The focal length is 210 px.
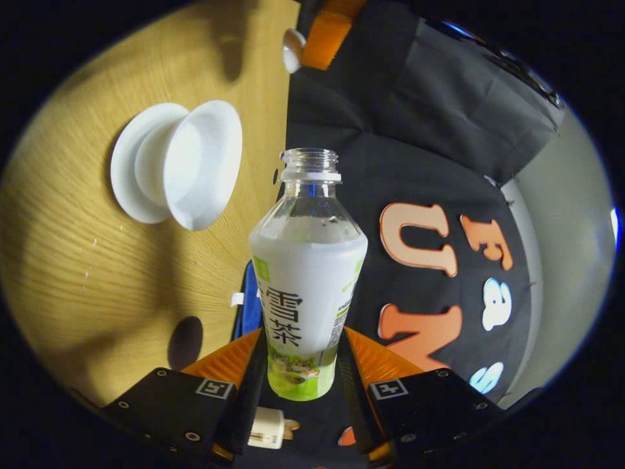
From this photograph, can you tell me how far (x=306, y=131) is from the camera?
2.628ft

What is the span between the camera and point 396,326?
0.521 metres

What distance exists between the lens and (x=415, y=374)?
0.072 metres

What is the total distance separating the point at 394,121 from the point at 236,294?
93.8 cm

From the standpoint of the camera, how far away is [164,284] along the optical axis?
130 mm

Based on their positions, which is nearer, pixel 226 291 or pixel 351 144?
pixel 226 291

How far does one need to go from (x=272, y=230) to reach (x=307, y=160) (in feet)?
0.130

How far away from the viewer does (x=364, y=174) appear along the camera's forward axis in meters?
0.780

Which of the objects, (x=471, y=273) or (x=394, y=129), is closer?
(x=471, y=273)

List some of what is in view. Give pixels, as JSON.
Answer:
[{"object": "water bottle", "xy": [306, 287]}]

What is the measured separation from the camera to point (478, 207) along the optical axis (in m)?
0.813

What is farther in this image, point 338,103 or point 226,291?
point 338,103

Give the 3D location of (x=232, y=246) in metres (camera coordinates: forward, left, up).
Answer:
(0.312, 0.126, -0.021)

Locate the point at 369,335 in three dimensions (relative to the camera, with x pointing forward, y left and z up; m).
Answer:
(0.515, -0.164, -0.318)

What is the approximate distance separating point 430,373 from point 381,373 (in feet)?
0.083

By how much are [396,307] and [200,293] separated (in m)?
0.533

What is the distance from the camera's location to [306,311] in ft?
0.292

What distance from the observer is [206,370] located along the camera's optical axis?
7.5 cm
